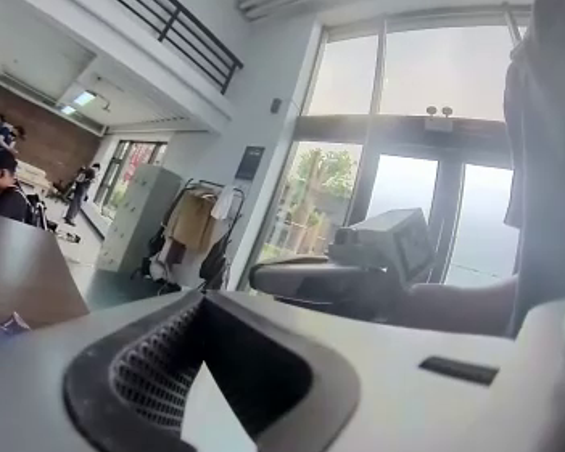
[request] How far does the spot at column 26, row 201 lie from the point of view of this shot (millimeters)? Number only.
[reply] 962
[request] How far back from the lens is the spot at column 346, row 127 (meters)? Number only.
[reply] 2.787
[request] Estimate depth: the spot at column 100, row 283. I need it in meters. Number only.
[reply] 2.456
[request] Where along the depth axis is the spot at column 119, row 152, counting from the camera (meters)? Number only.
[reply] 4.760
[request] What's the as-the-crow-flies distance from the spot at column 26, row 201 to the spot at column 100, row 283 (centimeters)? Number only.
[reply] 183.5
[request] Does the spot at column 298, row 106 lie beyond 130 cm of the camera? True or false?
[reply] true
